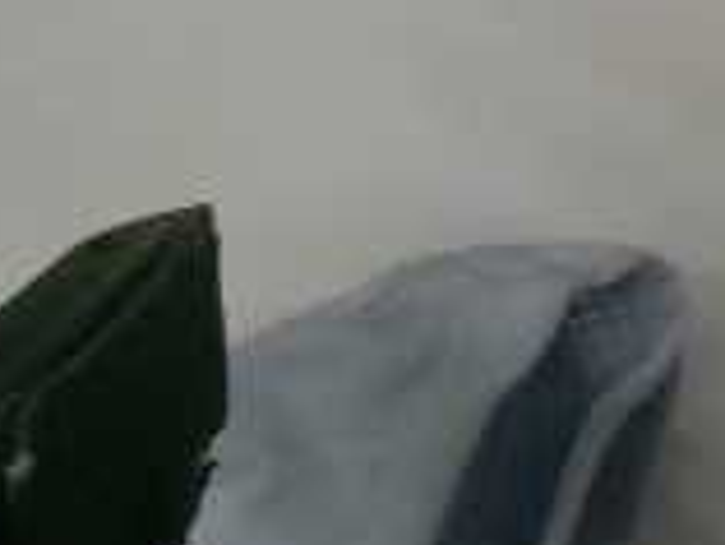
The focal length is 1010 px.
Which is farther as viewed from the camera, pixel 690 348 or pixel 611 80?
pixel 611 80

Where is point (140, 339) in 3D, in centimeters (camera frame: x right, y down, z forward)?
(-1.7, 0.5, 8.2)

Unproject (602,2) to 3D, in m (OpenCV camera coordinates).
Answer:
(0.059, -0.067, 0.240)

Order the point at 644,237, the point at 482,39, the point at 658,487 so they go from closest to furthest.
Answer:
the point at 658,487 → the point at 644,237 → the point at 482,39

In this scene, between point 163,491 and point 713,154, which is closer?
point 163,491

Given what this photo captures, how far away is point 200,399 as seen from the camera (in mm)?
92

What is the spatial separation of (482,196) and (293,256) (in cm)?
4.5

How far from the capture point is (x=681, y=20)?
23.1 centimetres

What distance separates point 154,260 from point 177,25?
203 mm

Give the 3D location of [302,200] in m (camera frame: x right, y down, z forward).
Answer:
(-0.013, -0.017, 0.239)

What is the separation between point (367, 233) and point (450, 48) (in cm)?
5.3

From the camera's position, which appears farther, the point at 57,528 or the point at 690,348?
the point at 690,348

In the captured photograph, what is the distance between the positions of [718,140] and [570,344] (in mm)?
73

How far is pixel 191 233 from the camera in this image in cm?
9.2

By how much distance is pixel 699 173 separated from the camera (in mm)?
212

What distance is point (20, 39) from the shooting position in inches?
11.44

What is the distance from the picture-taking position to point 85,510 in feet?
0.25

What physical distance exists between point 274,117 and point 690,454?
0.13 metres

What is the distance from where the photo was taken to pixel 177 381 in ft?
0.29

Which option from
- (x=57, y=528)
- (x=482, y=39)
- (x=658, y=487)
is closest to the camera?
(x=57, y=528)

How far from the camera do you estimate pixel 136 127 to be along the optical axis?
26.4cm

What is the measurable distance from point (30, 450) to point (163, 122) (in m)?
0.20

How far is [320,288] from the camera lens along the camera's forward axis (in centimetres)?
22.7
